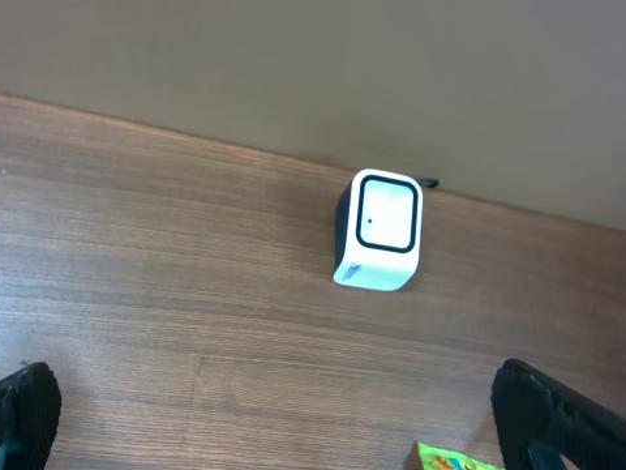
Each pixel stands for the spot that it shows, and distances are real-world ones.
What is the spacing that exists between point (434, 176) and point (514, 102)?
0.15m

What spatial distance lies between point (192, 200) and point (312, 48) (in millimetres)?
225

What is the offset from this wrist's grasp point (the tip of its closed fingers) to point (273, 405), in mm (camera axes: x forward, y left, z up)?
(339, 33, -142)

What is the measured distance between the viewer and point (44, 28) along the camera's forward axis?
42.4 centimetres

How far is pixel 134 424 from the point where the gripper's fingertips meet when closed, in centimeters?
36.4

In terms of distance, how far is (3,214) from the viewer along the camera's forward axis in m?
0.44

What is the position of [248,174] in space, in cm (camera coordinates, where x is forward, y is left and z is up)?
(55.8, 8.7, 8.0)

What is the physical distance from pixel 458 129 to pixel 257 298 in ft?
1.06

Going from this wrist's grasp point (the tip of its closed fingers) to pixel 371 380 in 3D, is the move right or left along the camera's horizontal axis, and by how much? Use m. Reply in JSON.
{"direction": "right", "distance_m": 0.072}

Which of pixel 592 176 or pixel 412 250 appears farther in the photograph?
pixel 592 176

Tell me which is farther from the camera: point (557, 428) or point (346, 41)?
point (346, 41)

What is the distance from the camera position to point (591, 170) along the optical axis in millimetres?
597

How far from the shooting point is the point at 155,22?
16.46 inches

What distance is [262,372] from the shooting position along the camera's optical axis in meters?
0.45

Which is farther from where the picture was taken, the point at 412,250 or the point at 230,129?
the point at 230,129

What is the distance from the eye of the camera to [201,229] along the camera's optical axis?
0.50m

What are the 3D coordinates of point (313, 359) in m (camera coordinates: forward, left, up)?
(0.469, 0.000, -0.138)

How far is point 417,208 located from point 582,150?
0.24m

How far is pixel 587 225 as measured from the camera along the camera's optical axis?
707 millimetres

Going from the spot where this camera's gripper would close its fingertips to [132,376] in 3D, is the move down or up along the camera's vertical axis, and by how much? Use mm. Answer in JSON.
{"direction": "down", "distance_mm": 107}

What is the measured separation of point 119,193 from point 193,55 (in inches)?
7.19

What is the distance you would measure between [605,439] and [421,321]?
0.48m

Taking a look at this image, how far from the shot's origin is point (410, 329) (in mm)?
522

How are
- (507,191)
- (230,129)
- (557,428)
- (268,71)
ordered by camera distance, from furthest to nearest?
(507,191) > (230,129) > (268,71) > (557,428)

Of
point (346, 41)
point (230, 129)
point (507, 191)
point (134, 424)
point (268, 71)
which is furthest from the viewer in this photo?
point (507, 191)

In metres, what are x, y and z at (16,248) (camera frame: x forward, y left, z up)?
(0.426, 0.318, -0.015)

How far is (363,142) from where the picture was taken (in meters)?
0.57
